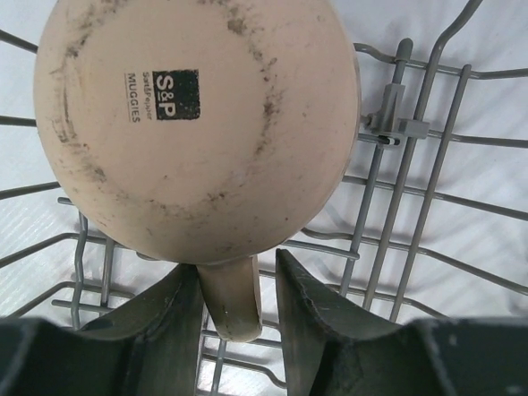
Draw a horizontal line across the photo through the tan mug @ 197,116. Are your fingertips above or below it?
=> below
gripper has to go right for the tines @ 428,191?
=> yes
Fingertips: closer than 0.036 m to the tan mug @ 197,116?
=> no
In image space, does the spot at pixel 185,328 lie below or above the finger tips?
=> below
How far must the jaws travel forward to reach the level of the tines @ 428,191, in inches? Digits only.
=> 1.5
